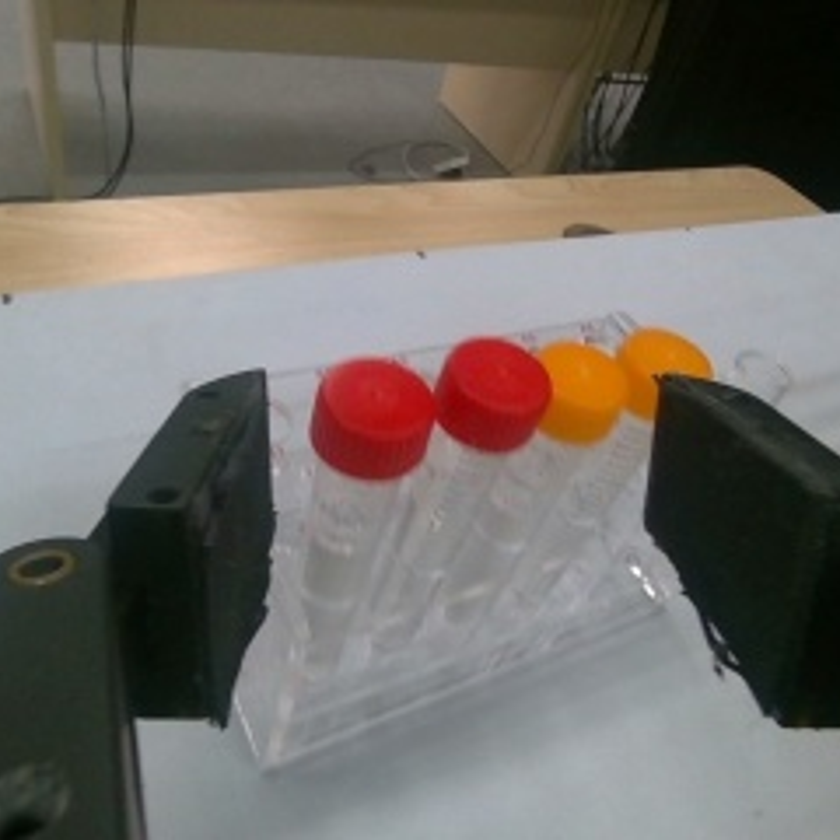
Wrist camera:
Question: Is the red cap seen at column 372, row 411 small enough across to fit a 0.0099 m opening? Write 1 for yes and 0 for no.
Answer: 0

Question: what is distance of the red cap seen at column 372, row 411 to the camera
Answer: 12.7 cm.

